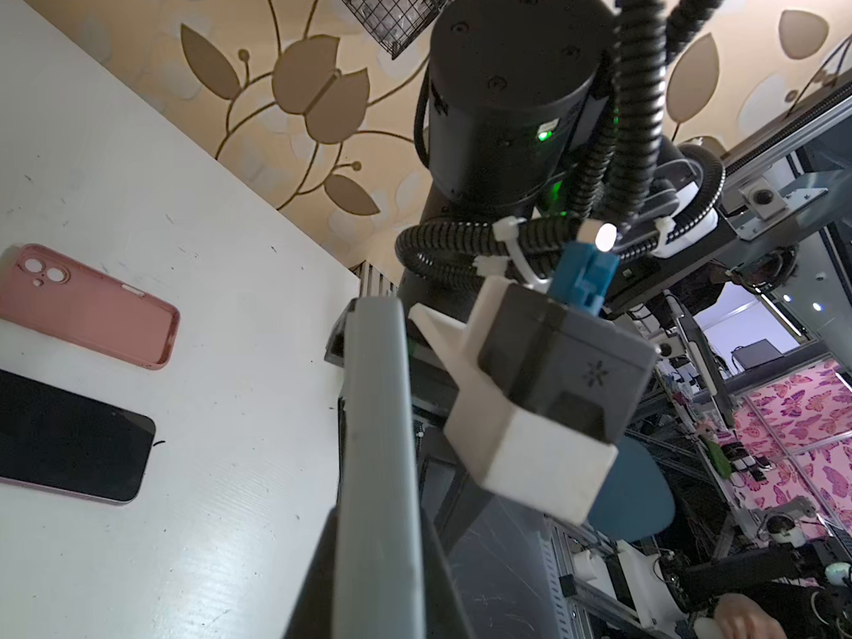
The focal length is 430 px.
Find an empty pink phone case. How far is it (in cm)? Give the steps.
Pixel: (89, 309)
Opposite edges: (69, 342), (96, 270)
Apparent span = √((96 − 69)² + (342 − 270)²) = 77 px
Actual span ≈ 7.6 cm
Distance from the camera = focal length × actual span ÷ apparent span = 430 × 7.6 ÷ 77 = 42.4 cm
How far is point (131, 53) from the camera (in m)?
0.658
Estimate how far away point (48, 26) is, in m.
0.568
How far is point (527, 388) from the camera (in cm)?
9.9
